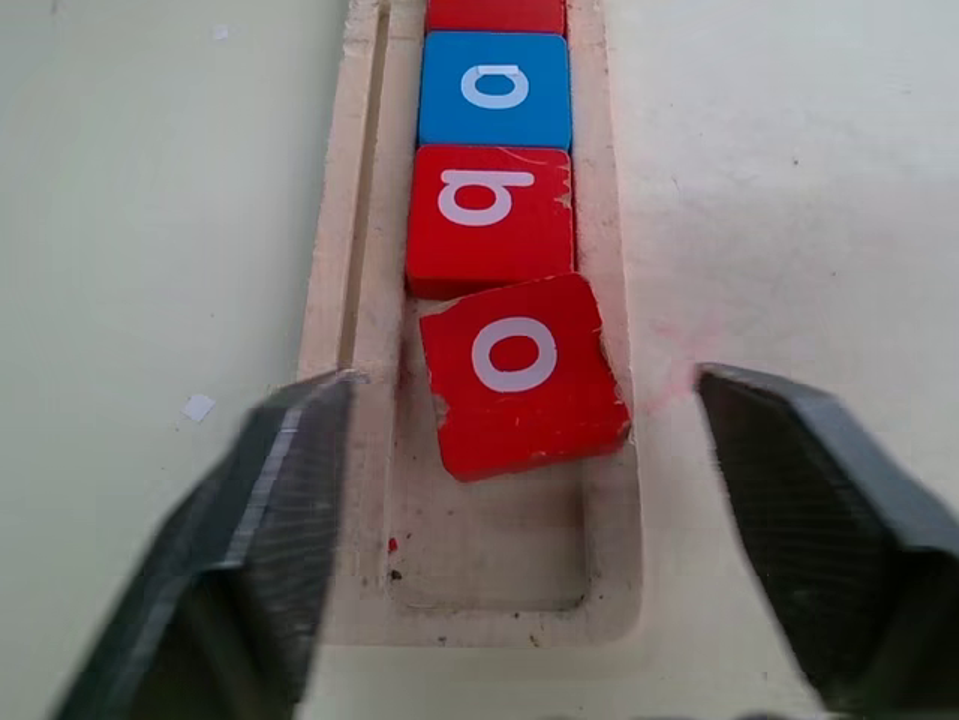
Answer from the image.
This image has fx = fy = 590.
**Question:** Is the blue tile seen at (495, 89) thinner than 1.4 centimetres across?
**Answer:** No

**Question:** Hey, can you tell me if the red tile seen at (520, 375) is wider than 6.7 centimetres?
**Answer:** No

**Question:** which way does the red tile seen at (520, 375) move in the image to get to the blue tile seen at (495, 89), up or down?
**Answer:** up

